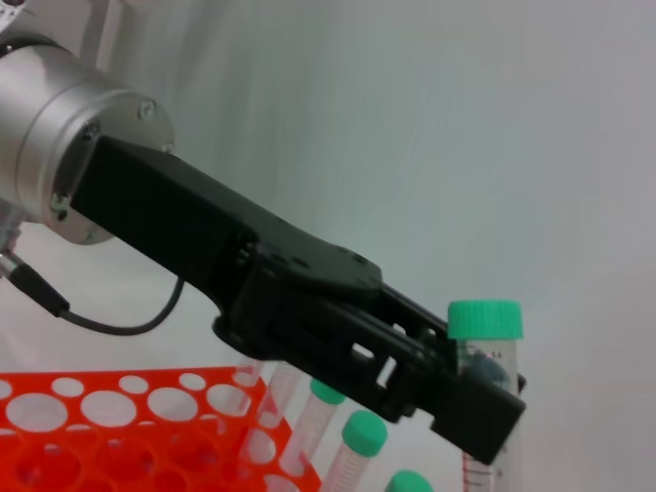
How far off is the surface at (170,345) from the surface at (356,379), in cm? Somewhere around 36.7 cm.
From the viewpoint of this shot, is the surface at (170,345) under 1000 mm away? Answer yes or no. yes
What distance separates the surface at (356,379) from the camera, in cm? Around 16.4 cm.
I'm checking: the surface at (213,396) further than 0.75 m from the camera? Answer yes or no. no
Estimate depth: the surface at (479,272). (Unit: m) About 0.544 m from the camera.
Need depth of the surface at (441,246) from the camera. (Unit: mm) Maybe 583 mm.
